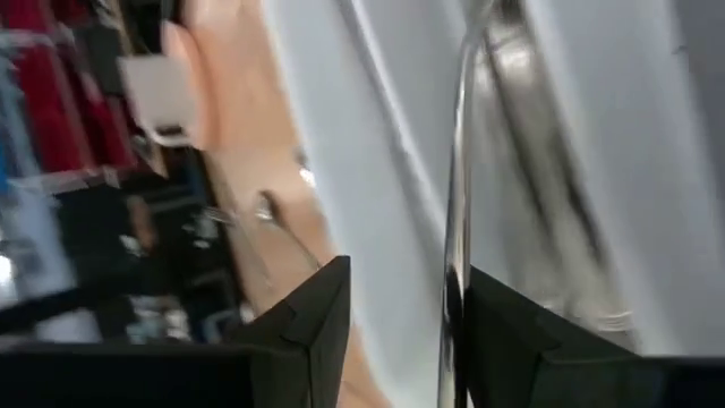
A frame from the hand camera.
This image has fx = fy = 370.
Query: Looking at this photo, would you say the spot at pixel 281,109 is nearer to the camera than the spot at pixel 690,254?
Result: No
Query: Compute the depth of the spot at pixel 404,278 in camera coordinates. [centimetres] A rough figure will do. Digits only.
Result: 20
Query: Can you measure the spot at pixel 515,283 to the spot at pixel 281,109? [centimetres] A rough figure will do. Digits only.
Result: 24
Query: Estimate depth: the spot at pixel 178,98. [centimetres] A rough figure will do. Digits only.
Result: 52
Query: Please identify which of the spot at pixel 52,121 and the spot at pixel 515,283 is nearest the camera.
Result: spot at pixel 515,283
